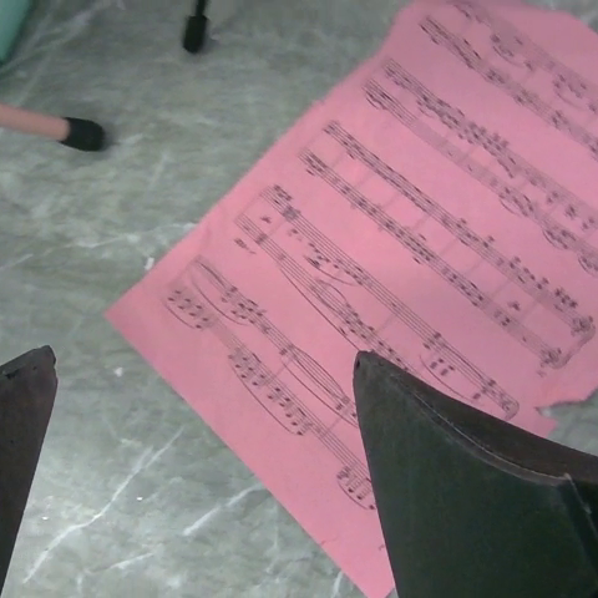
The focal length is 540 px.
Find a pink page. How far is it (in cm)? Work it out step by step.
Location: (430, 238)
Edge pixels: (301, 118), (587, 396)
Size in the image = √((587 - 301)² + (396 - 118)²) = 399 px
True size ≈ 21.2 cm
Distance = focal length × true size / size in the image = 540 × 21.2 / 399 = 28.7 cm
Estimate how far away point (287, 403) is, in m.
0.297
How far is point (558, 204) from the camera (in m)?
0.281
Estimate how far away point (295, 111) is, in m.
0.326
